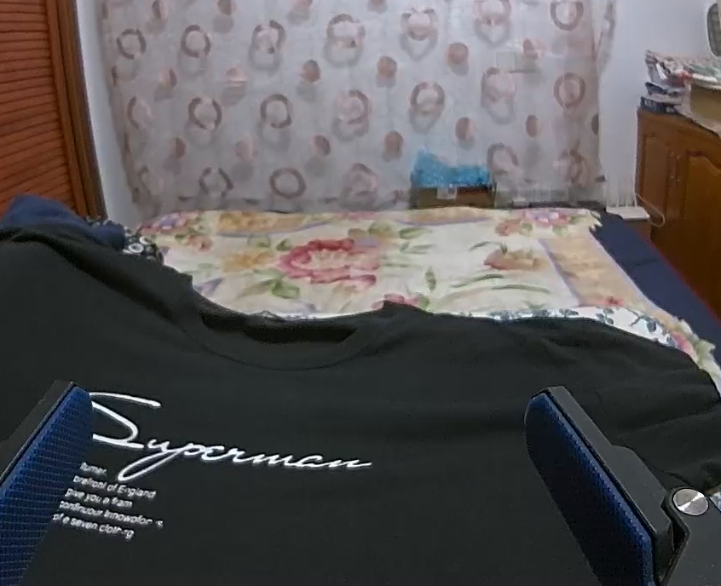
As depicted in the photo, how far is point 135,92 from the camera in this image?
80.81 inches

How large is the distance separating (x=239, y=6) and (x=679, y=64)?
5.950 ft

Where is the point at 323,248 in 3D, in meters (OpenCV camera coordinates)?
(-0.098, -0.118, 1.386)

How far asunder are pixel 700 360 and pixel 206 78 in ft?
6.710

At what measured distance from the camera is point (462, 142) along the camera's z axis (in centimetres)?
212.3

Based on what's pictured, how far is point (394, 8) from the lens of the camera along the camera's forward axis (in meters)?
1.885

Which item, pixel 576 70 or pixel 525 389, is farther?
pixel 576 70

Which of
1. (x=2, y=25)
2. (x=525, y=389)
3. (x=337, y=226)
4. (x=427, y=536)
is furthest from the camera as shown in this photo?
(x=337, y=226)

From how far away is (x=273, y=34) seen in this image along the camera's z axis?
194.5 cm

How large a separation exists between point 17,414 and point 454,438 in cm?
29.6

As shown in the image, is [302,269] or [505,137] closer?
[302,269]

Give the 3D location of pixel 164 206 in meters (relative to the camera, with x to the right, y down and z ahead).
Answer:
(-0.908, -0.392, 2.294)

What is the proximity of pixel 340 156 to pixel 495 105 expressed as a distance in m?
0.694

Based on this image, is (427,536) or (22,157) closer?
(427,536)

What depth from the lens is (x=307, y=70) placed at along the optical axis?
6.592 ft

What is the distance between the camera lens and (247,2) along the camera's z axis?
188.2 cm

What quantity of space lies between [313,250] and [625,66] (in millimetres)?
1624

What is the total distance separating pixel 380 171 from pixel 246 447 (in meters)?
1.983

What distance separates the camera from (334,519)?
26.7 centimetres

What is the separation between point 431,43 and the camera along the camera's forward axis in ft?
6.366

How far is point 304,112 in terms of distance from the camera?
2087 millimetres

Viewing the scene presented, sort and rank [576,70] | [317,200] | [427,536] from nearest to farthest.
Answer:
[427,536]
[576,70]
[317,200]

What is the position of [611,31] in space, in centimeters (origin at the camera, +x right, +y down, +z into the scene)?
(109.4, -106.2, 183.8)
